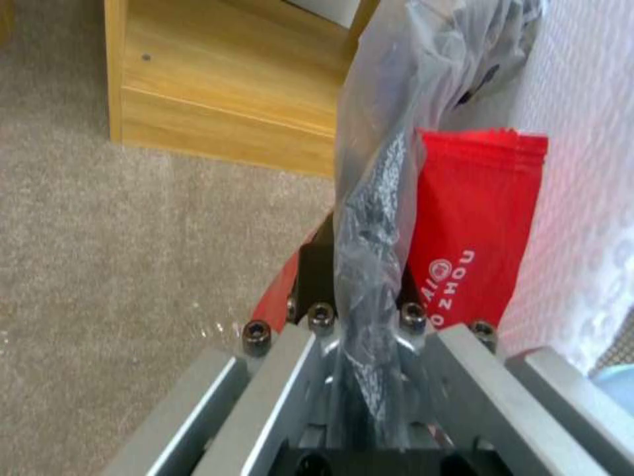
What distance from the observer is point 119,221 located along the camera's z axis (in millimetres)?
491

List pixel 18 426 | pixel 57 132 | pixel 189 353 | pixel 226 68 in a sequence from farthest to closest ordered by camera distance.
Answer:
pixel 226 68 → pixel 57 132 → pixel 189 353 → pixel 18 426

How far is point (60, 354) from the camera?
0.387 metres

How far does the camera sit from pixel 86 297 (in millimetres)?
425

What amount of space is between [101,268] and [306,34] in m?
0.638

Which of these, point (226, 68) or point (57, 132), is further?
point (226, 68)

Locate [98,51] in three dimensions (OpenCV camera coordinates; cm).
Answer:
(-42.5, -27.0, 62.1)

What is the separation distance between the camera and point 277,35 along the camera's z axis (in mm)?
765

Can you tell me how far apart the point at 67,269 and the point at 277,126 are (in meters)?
0.372

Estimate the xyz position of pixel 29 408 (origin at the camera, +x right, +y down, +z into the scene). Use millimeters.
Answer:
(-319, 142, 355)

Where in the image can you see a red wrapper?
[475, 225]

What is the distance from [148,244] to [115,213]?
0.062 meters

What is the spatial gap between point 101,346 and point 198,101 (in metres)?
0.318

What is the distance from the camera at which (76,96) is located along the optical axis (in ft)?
1.826

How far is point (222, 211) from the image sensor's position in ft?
1.909

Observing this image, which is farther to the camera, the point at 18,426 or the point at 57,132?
the point at 57,132

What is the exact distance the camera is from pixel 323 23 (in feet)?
2.988

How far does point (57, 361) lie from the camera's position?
0.383 meters
